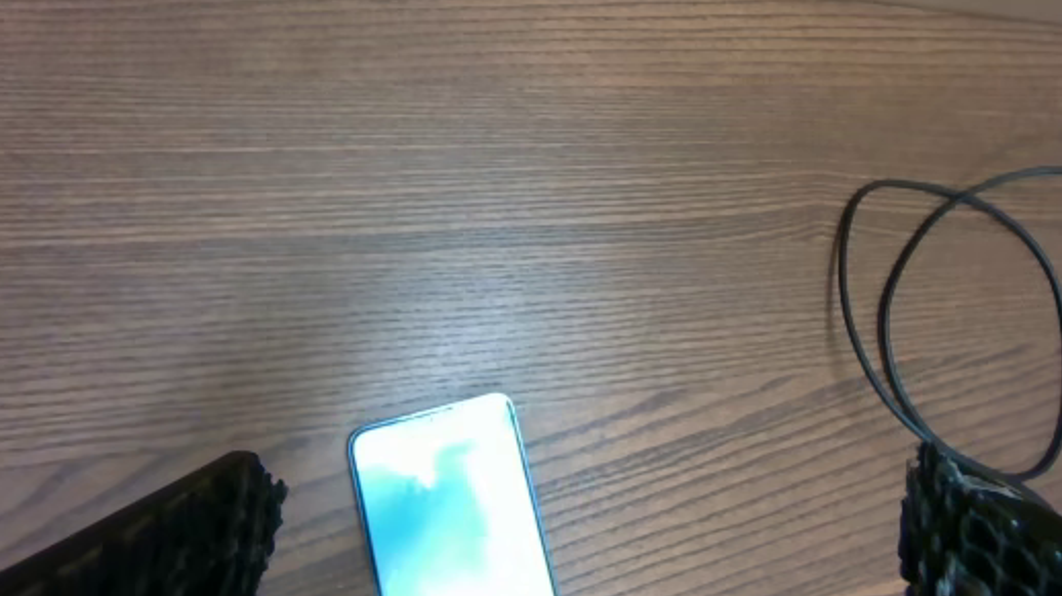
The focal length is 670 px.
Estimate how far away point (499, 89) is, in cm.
36.8
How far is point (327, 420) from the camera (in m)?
0.30
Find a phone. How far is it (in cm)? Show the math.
Position in the image: (441, 478)
Edges: (367, 541), (535, 503)
Span in pixels = sqrt((535 - 367)^2 + (541 - 503)^2) = 172 px
Real span ≈ 7.5 cm
Distance = focal length * real span / span in pixels = 670 * 7.5 / 172 = 29.2 cm
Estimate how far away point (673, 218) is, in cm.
38.3
